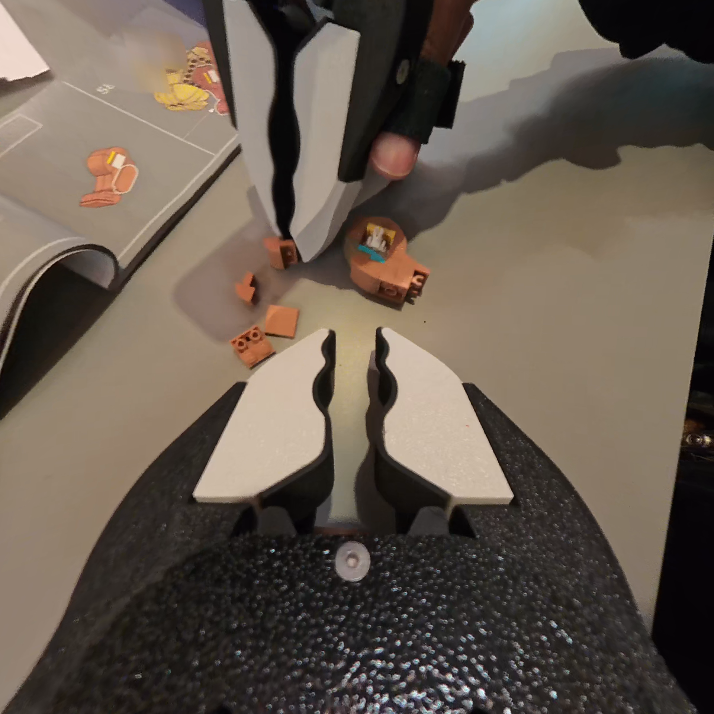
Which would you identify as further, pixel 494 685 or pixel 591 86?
pixel 591 86

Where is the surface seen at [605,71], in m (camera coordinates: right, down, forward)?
(0.199, -0.228, 0.240)

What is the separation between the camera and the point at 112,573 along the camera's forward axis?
0.051m

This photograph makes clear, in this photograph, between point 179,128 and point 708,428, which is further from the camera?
point 179,128

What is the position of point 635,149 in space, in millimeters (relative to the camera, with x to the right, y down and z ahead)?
(202, -150, 217)

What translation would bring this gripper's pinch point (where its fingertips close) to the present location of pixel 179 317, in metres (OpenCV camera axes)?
(-0.092, -0.010, 0.014)

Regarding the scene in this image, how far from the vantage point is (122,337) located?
0.497 feet

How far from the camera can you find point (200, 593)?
0.045m

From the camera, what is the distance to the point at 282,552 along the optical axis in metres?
0.050

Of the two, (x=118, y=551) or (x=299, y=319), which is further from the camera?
(x=299, y=319)

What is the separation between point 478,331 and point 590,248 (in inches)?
3.89

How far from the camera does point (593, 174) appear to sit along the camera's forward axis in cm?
20.7

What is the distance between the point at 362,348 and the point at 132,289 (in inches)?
4.95

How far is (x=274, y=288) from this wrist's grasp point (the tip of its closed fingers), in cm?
5.7

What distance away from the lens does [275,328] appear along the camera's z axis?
0.156m

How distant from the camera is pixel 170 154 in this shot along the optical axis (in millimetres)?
182

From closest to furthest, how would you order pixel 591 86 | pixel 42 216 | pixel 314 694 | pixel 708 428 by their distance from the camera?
1. pixel 314 694
2. pixel 42 216
3. pixel 708 428
4. pixel 591 86

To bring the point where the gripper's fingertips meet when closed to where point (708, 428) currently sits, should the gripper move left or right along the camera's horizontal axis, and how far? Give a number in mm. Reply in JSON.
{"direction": "right", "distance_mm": 196}

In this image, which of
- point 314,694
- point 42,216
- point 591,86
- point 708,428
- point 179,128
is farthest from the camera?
point 591,86

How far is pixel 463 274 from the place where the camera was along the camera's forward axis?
17.7 cm

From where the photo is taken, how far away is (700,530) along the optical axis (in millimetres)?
141

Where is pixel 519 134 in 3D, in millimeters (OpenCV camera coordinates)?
(116, -158, 213)

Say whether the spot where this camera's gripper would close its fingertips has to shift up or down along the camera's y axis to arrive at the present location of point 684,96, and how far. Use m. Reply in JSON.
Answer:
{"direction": "up", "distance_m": 0.196}

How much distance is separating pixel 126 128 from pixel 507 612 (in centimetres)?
28.2

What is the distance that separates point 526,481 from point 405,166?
0.118 meters

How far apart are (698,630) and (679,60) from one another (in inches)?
15.84

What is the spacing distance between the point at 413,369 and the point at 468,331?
81mm
